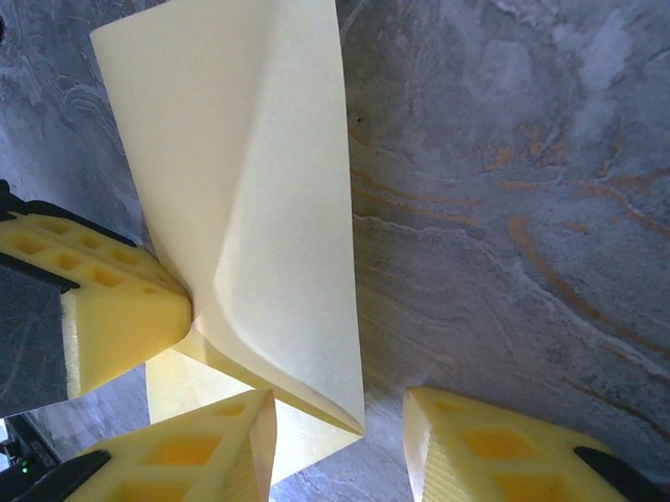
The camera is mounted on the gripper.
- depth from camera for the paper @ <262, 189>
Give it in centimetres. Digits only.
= 10.4
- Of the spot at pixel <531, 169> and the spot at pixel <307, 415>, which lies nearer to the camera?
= spot at pixel <531, 169>
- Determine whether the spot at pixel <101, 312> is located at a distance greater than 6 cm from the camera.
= yes
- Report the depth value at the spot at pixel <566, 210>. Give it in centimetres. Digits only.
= 6.5
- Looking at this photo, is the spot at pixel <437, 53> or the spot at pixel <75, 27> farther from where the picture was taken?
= spot at pixel <75, 27>
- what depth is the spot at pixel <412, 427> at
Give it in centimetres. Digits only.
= 8.3
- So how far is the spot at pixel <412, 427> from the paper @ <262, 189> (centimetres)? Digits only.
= 6.5
